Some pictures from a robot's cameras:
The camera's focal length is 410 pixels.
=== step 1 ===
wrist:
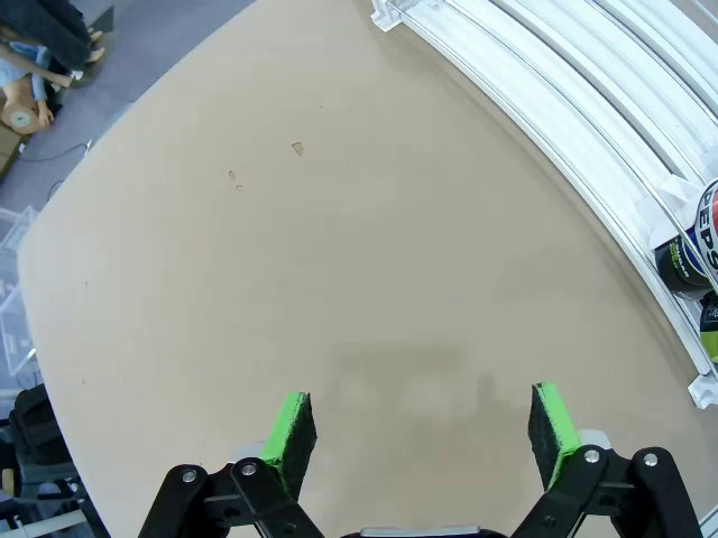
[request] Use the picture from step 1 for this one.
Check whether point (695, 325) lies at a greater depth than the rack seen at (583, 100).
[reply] no
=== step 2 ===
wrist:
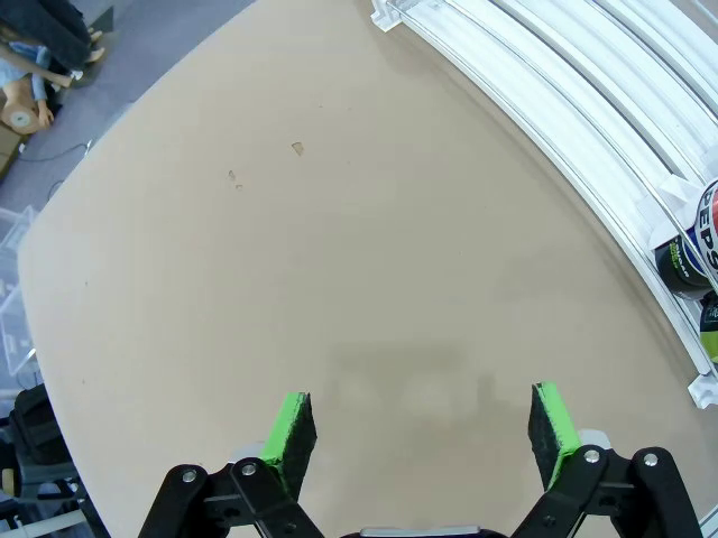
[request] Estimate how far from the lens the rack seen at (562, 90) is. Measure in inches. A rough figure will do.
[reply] 9 in
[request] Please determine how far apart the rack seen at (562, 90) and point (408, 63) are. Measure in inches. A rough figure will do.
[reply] 5 in
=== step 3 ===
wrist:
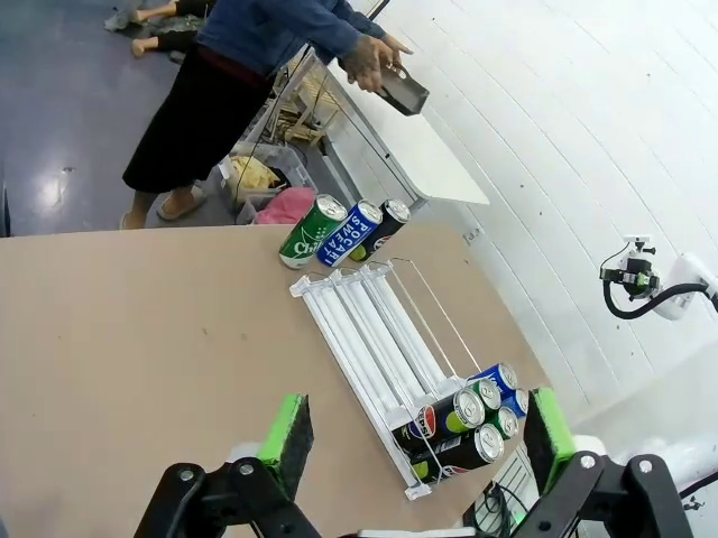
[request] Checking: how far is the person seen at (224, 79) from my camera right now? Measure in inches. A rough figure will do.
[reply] 35 in
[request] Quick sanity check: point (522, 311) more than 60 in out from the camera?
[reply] yes
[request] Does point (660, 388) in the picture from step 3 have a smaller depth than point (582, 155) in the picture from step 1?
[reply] no
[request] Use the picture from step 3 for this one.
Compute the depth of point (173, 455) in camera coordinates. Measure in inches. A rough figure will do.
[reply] 15 in
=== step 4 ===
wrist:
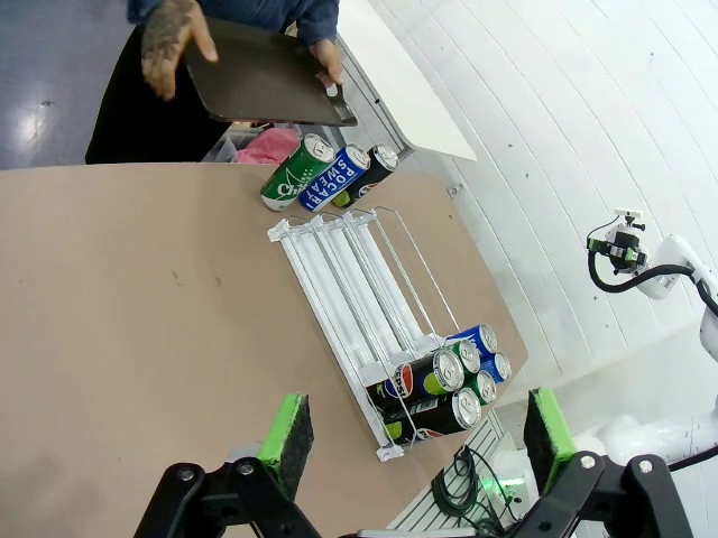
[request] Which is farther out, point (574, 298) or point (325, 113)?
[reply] point (574, 298)
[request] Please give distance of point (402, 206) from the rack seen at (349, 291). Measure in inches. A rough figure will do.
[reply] 13 in
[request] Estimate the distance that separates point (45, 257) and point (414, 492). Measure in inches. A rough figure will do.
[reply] 23 in
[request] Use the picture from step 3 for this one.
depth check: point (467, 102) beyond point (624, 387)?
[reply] yes
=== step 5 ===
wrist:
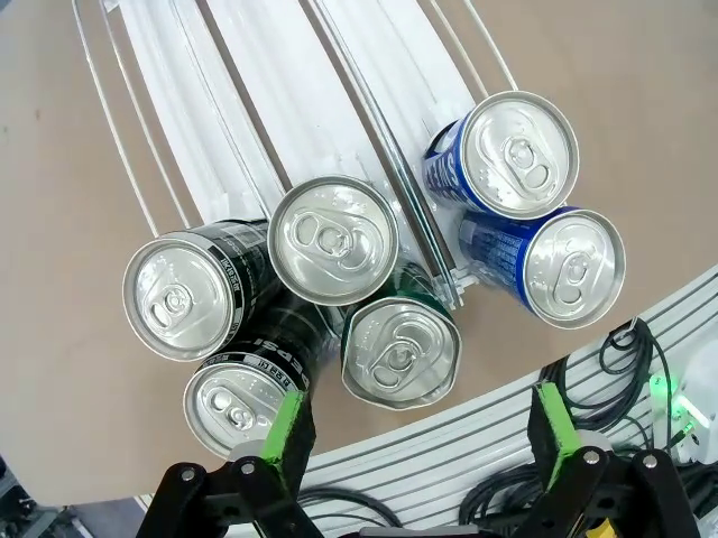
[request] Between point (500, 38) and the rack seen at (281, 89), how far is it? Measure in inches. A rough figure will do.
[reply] 7 in
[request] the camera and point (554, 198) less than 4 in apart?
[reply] no
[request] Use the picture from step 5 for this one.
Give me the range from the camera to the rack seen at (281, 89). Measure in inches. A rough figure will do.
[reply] 11 in
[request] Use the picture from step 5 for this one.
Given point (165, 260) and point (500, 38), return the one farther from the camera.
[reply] point (500, 38)
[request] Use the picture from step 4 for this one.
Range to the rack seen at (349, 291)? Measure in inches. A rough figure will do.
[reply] 25 in
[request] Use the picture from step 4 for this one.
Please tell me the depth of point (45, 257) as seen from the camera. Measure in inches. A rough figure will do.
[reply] 14 in
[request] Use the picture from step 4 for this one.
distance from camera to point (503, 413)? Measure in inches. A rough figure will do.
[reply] 81 in
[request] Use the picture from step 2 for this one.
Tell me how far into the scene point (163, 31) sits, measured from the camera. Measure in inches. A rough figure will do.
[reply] 65 in
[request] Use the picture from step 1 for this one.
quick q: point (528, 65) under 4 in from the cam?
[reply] no
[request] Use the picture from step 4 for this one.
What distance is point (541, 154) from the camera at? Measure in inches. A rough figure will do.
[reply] 70 in
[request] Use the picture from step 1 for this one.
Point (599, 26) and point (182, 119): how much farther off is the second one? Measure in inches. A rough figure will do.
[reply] 4 in
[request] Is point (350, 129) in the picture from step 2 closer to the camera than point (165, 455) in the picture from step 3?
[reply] yes
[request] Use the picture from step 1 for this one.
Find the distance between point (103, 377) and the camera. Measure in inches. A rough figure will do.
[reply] 12 in
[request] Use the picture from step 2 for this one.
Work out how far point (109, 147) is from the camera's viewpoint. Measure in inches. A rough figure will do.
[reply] 14 in
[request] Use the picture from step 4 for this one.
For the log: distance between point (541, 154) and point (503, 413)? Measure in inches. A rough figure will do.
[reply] 54 in
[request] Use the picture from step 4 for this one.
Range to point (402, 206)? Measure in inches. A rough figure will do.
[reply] 36 in
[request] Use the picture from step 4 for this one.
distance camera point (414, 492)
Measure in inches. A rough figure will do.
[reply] 22 in
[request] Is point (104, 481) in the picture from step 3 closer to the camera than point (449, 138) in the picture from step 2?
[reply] no
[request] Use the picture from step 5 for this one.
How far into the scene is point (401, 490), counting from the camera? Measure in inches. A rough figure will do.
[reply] 20 in
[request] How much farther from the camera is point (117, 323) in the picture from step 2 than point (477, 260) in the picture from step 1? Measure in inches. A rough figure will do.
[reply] 3 in
